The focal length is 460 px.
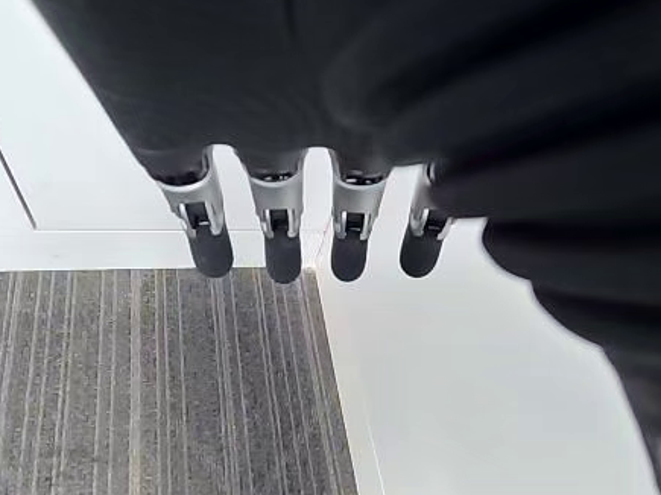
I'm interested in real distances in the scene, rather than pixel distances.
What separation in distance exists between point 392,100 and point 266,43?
0.066 feet

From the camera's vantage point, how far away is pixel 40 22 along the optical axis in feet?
1.165

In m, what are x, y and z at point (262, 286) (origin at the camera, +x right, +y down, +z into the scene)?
(-0.103, 0.058, 0.686)

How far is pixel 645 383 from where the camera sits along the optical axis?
0.068 m

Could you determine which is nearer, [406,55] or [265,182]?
[406,55]

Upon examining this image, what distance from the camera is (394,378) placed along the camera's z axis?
0.485m

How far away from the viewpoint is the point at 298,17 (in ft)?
0.208

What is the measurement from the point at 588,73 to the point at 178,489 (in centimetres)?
60.3

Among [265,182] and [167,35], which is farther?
[265,182]

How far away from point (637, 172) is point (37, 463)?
25.40 inches

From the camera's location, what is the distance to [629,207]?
0.059 m

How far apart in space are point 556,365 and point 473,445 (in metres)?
0.123

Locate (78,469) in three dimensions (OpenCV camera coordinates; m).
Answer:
(-0.290, 0.256, 0.522)

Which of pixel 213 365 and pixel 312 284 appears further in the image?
pixel 312 284

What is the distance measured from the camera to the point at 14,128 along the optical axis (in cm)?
44.2

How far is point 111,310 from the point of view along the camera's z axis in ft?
2.054

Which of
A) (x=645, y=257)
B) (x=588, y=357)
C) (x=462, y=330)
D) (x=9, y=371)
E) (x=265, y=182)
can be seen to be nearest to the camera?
(x=645, y=257)

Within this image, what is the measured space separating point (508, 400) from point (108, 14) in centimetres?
31.2

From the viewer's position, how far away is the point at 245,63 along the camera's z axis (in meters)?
0.071

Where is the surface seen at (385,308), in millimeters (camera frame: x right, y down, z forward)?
(60, 68, 505)

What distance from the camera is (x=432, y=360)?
40.4 cm

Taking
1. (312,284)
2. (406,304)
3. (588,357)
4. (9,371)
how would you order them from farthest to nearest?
(312,284), (9,371), (406,304), (588,357)

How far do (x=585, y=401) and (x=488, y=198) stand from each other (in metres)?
0.221
